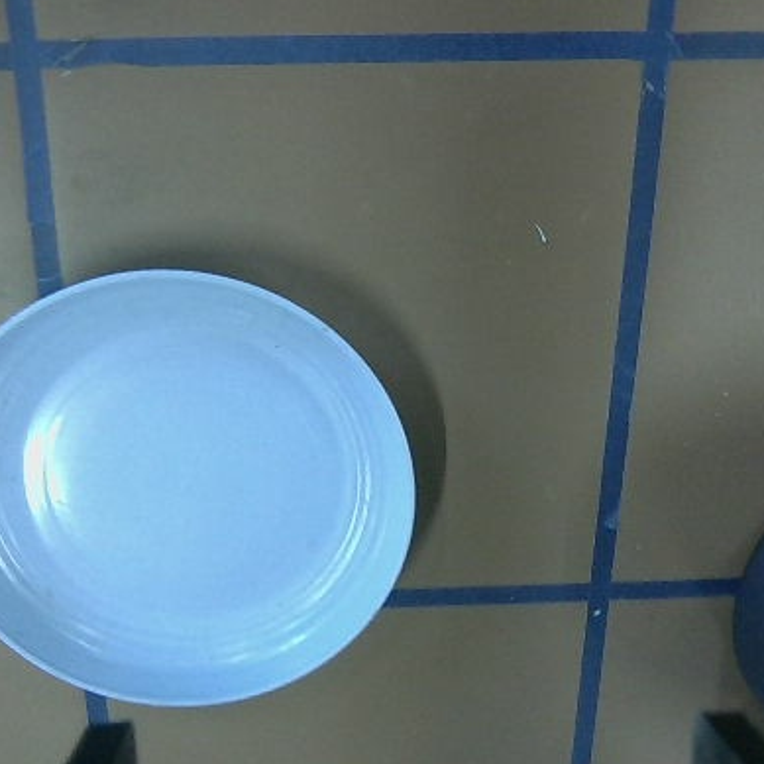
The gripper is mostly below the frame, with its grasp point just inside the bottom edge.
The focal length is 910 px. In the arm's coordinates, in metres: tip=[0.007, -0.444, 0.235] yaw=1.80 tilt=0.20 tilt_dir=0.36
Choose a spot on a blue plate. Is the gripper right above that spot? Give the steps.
Blue plate: pixel (169, 466)
Spot straight below the gripper: (356, 391)
Offset right in the image ≈ -0.081 m
Offset up in the image ≈ -0.036 m
Image right, in the arm's axes = (cos(yaw), sin(yaw)) = (cos(1.80), sin(1.80)) = (-0.227, 0.974)
Image up, in the arm's axes = (-sin(yaw), cos(yaw)) = (-0.974, -0.227)
Move = offset right * image right + offset up * image up = -0.081 * (-0.227, 0.974) + (-0.036) * (-0.974, -0.227) = (0.053, -0.071) m
Target = tip + move = (0.007, -0.444) + (0.053, -0.071) = (0.060, -0.515) m
Distance to move = sqrt(0.053^2 + (-0.071)^2) = 0.089 m
Lined up (within 0.02 m)? 0.089 >= 0.02, so no
